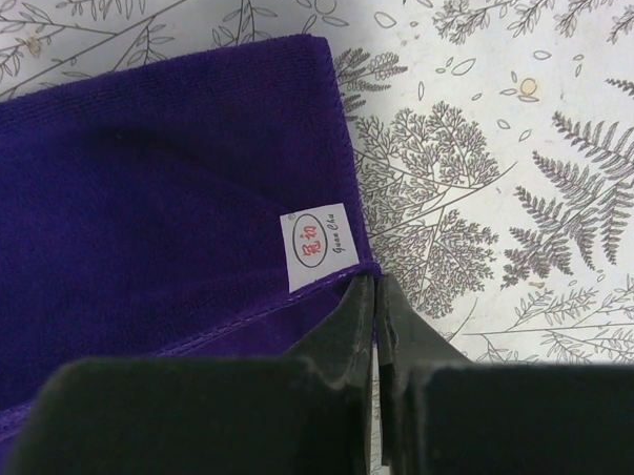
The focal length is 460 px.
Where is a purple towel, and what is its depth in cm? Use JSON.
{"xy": [117, 183], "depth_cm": 17.7}
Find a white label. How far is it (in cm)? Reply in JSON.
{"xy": [318, 239], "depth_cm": 16.1}
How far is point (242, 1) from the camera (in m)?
0.170
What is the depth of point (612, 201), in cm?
23.2
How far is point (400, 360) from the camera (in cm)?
7.8
